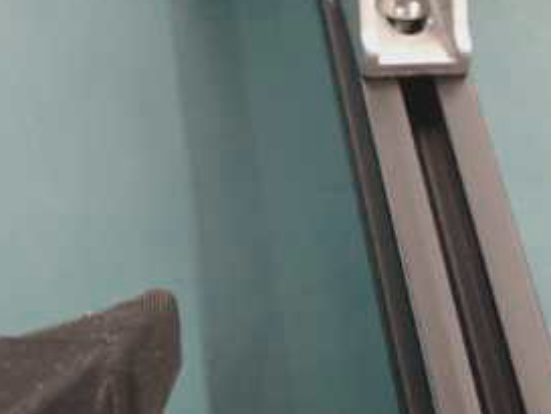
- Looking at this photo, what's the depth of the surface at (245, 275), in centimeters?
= 23.0
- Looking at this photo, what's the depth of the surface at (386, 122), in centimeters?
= 20.8
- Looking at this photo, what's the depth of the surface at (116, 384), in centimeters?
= 14.1
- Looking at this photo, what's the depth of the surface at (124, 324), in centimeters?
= 14.6
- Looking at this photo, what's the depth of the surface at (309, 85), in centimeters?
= 26.5
